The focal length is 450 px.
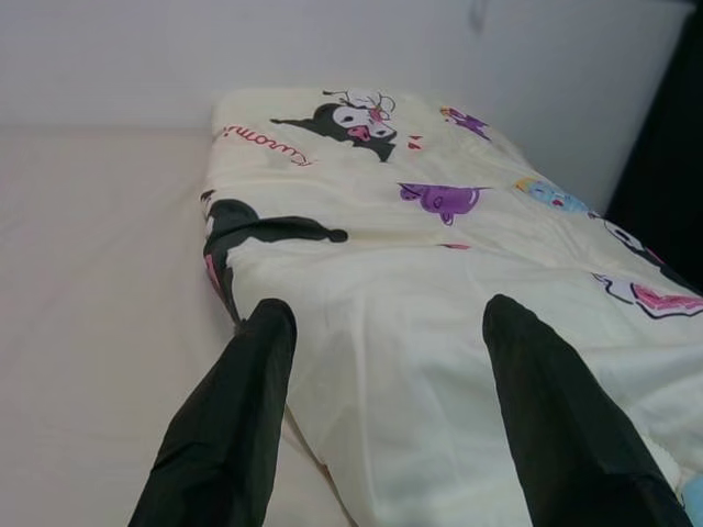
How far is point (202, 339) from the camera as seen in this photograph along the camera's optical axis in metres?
0.38

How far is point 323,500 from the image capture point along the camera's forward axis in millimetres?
272

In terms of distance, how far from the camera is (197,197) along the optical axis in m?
0.60

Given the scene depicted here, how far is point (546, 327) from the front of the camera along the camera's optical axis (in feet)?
0.29

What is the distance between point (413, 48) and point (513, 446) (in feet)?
2.92

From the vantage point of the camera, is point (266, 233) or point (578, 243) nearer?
point (266, 233)

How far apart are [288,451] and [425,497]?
0.366 ft

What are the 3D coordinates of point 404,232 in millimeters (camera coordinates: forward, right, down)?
(466, 51, -32)

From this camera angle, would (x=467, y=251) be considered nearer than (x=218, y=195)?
Yes

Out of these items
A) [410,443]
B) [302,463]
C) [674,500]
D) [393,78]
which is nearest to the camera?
[674,500]

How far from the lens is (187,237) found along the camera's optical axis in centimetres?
50.8

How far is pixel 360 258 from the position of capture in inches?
13.42

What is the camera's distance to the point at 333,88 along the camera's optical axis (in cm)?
85.4

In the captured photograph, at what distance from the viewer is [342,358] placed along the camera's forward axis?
279 millimetres

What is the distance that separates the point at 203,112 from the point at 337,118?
25.9 cm

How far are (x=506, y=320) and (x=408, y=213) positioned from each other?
1.376 feet

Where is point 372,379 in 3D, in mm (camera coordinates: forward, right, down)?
(267, 10, 70)

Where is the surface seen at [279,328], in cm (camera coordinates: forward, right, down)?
(9.1, -1.5, 1.3)

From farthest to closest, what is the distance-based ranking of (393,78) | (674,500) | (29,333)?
(393,78) → (29,333) → (674,500)

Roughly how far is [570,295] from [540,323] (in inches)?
9.82

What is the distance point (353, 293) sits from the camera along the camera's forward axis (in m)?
0.30

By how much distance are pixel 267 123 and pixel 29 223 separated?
35.3cm

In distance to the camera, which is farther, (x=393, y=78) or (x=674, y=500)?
(x=393, y=78)
